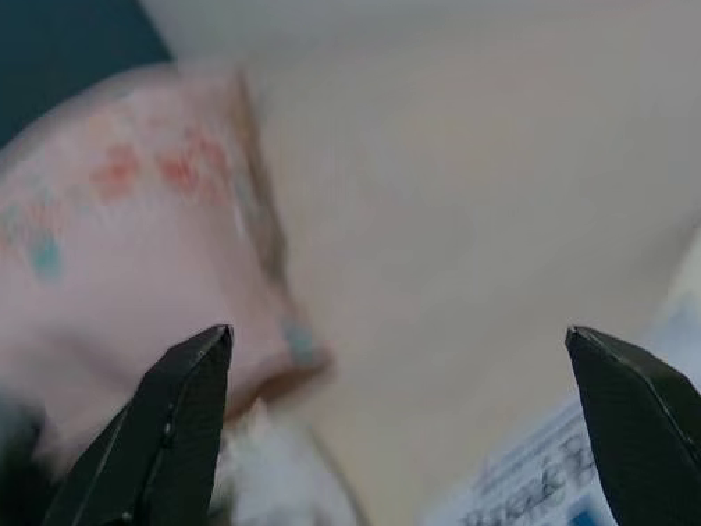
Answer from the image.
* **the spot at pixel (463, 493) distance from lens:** 0.257 m
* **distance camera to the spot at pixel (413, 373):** 0.369 m
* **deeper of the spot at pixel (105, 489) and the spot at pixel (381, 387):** the spot at pixel (381, 387)
